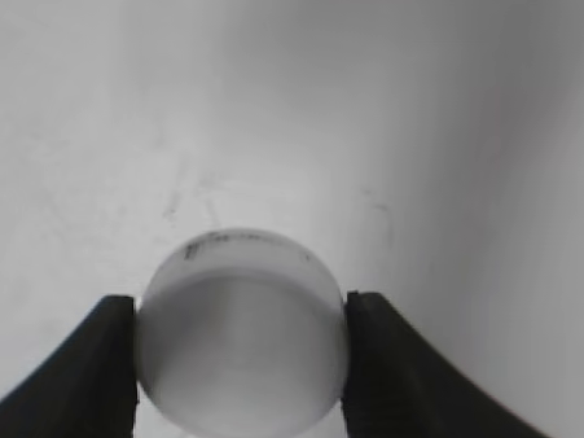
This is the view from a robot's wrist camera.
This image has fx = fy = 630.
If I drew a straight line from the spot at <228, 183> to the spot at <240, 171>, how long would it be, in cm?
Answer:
0.6 centimetres
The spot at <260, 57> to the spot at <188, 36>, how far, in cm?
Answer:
2.5 centimetres
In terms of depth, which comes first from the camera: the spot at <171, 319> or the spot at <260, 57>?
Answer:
the spot at <171, 319>
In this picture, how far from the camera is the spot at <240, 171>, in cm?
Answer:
22.3 centimetres
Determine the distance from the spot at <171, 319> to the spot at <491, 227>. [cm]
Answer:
14.7 centimetres
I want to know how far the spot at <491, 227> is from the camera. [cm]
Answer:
22.6 centimetres
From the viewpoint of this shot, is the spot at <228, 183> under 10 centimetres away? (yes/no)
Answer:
no
